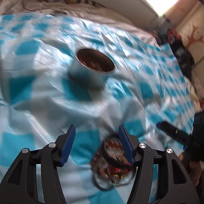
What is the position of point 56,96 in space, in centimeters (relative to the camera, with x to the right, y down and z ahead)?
(-7.2, -0.9, 14.1)

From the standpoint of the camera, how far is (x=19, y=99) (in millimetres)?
118

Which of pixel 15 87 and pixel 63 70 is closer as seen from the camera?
pixel 15 87

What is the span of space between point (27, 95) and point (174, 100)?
0.59 metres

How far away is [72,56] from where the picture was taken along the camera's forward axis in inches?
8.83

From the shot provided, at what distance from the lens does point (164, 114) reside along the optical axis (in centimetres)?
29.5

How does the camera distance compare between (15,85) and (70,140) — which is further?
(15,85)

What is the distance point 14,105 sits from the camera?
113mm

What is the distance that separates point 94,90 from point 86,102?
44mm

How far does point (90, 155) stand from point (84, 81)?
13.5 cm

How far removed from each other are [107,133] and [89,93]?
0.09m

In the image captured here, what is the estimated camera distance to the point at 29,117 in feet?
0.38

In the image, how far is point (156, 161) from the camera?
0.207 ft

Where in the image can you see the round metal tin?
[92, 69]

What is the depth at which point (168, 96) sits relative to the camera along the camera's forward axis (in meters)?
0.37

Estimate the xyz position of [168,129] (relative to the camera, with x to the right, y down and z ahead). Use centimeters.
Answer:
(13.1, 5.3, 15.2)

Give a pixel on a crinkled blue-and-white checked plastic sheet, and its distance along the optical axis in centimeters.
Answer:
[23,97], 12.1 centimeters

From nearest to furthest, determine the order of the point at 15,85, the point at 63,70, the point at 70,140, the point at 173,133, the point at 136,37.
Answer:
the point at 70,140
the point at 15,85
the point at 173,133
the point at 63,70
the point at 136,37

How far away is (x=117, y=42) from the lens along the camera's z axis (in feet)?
1.25
